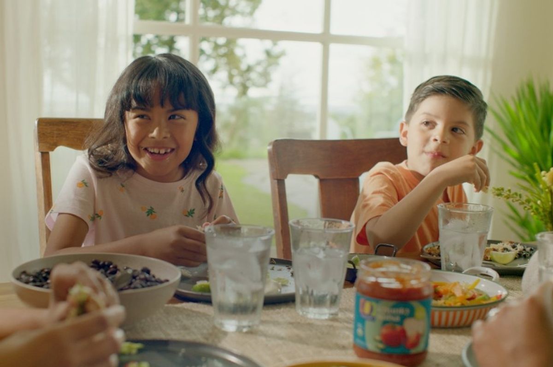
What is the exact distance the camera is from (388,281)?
0.82 metres

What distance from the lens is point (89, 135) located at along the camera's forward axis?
1.75m

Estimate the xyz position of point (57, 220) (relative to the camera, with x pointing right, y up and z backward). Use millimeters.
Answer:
(-516, -87, -1565)

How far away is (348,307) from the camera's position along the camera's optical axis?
1.05 m

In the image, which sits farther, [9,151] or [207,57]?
[207,57]

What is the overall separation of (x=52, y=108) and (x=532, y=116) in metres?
2.45

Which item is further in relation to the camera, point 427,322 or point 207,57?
point 207,57

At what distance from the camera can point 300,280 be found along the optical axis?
3.30 ft

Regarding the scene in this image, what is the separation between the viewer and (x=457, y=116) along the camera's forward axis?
1820 millimetres

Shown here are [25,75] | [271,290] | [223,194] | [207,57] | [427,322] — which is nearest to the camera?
[427,322]

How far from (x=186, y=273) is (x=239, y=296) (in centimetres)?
30

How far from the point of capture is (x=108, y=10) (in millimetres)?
3014

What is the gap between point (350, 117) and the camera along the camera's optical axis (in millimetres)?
3895

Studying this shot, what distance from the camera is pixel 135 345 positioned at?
81 cm

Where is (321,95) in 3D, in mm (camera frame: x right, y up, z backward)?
(250, 488, -3662)

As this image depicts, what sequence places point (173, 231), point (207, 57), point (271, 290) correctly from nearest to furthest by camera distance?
point (271, 290), point (173, 231), point (207, 57)

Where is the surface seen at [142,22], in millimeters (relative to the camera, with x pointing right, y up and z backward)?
(-656, 788, -3242)

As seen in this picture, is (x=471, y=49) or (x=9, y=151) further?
(x=471, y=49)

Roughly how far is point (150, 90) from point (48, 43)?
1.57 m

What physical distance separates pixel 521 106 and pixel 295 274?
302cm

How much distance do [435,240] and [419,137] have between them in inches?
12.5

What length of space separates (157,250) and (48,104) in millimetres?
1898

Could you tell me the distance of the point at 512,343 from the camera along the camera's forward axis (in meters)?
0.73
